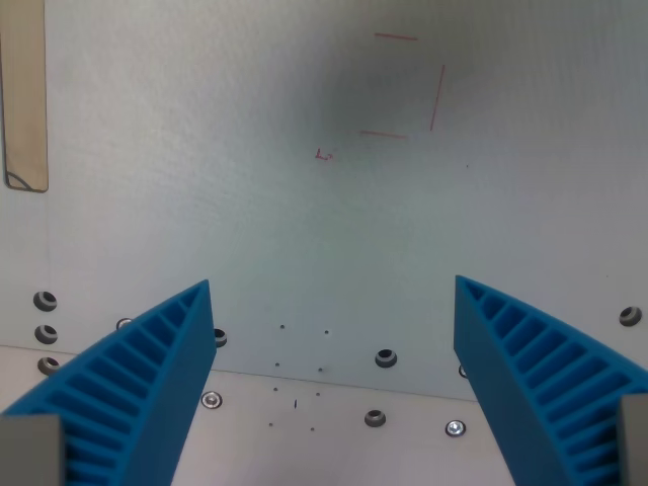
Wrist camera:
In this picture, how far from the camera is the small red scribble seen at [324, 155]?
441 mm
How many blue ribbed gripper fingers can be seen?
two
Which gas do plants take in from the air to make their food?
carbon dioxide
From where this photo was taken, how far away is the surface at [352, 220]?
460 mm
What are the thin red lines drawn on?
a pale grey surface
How far does the surface at [520, 31] lie from the point of view of this shot?
409 mm
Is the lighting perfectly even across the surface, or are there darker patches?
there's a darker, shadowy patch near the top
